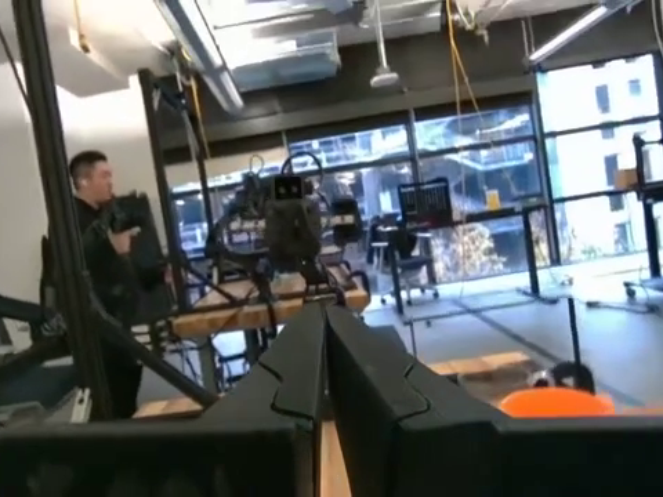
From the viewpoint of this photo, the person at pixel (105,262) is 6.2 ft away.
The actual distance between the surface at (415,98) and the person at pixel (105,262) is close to 12.6 ft.
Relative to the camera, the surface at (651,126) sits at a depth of 15.6 ft.
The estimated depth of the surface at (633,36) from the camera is 15.3 ft.
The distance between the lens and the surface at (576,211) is 15.6 ft.
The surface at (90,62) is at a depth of 11.6 ft.
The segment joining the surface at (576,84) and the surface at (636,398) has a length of 11.3 ft.
